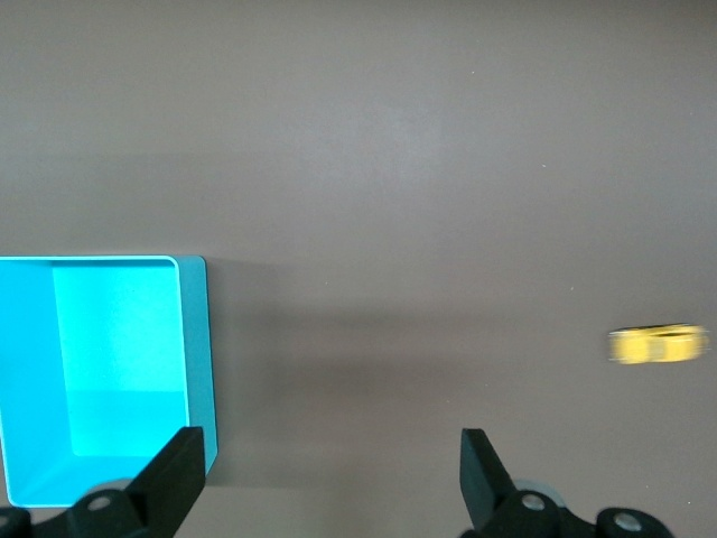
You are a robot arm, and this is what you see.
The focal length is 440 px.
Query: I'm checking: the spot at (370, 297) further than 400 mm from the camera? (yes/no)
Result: Yes
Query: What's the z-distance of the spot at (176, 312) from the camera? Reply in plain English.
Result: I'd say 607 mm.
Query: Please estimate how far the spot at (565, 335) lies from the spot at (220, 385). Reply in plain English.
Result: Best guess: 493 mm.
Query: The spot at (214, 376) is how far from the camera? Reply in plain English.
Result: Depth: 625 mm.
